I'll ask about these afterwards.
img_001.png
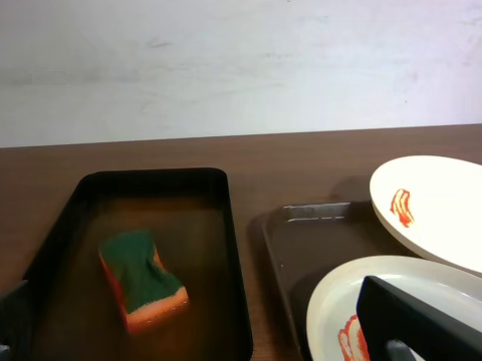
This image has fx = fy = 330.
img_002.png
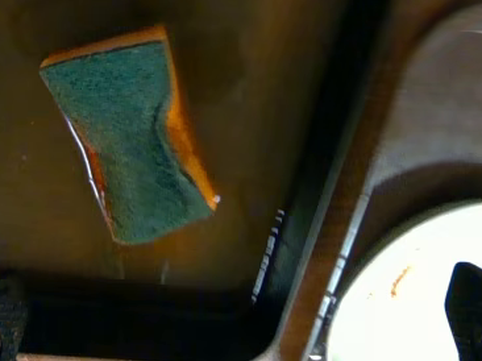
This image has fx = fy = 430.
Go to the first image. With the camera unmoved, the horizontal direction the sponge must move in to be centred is right.
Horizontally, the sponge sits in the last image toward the left.
